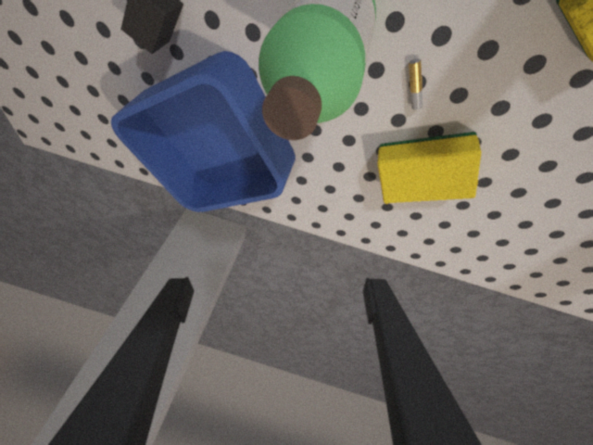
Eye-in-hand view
Is it the sponge at pixel (x=430, y=168) or the surface at (x=421, y=221) that's closer to the camera? Looking at the sponge at pixel (x=430, y=168) and the surface at (x=421, y=221), what sits nearer the lens is the sponge at pixel (x=430, y=168).
Estimate, in the real 3D scene, the distance from the battery at pixel (x=415, y=83) to the block at pixel (x=151, y=21). The distance separating the battery at pixel (x=415, y=83) and the block at pixel (x=151, y=21) is roughly 242 millimetres.
Tell me the distance from the camera to the battery at pixel (x=415, y=83). Measured from the camera, the battery at pixel (x=415, y=83) is 276 millimetres away.
